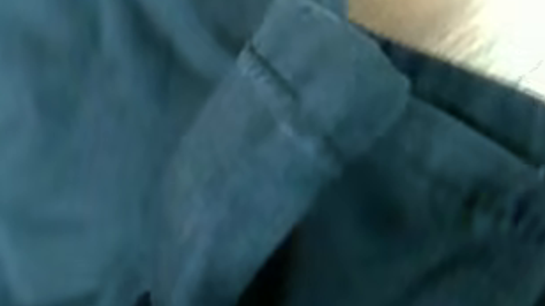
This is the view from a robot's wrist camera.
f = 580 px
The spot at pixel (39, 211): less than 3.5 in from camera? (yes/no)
no
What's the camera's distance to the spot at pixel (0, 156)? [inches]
6.5 in
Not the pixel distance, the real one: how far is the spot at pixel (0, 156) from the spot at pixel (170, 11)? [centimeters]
6.8 cm
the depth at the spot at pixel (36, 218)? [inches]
6.4 in
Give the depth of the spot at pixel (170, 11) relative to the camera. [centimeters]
17.3 cm
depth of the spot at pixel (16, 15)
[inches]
6.6 in
